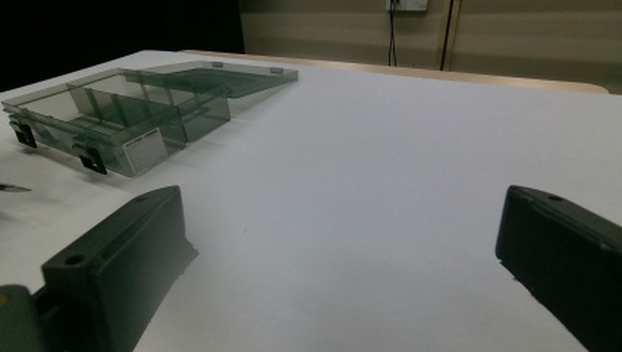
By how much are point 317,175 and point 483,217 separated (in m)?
0.12

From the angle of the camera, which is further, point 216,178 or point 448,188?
point 216,178

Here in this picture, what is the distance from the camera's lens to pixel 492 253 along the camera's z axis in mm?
175

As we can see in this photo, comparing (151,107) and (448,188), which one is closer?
(448,188)

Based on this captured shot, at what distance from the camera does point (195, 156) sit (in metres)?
0.29

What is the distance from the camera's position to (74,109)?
0.38m

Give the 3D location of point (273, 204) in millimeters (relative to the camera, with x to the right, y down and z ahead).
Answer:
(-26, 21, 225)

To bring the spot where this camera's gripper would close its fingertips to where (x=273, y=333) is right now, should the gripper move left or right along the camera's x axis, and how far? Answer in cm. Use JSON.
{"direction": "left", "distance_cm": 2.6}

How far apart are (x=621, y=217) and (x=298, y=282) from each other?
0.633 ft

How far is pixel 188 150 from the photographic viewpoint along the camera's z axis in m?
0.30

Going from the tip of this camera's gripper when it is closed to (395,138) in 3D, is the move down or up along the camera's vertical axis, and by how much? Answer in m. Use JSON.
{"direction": "up", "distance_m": 0.040}

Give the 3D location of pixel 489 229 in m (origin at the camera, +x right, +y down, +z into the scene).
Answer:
(0.107, 0.032, 0.190)

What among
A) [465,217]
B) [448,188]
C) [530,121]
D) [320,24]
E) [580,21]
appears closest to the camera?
[465,217]

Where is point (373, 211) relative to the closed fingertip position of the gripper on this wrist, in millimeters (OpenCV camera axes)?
(33, 18, 99)

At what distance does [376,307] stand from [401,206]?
0.257 feet

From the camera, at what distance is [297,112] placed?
13.87 inches

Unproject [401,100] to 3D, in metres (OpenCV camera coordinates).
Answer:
(0.102, -0.084, 0.357)

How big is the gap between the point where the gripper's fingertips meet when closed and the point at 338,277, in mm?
76

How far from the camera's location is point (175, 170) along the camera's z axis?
0.27m

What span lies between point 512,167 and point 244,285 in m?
0.21

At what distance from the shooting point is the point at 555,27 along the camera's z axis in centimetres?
120.4

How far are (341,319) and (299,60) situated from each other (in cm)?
53.6

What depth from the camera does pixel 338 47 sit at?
1600 mm

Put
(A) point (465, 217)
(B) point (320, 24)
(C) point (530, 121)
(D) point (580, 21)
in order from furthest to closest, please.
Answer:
1. (B) point (320, 24)
2. (D) point (580, 21)
3. (C) point (530, 121)
4. (A) point (465, 217)

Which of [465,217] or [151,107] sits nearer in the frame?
[465,217]

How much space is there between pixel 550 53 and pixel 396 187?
1439mm

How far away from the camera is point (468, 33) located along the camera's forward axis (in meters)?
1.34
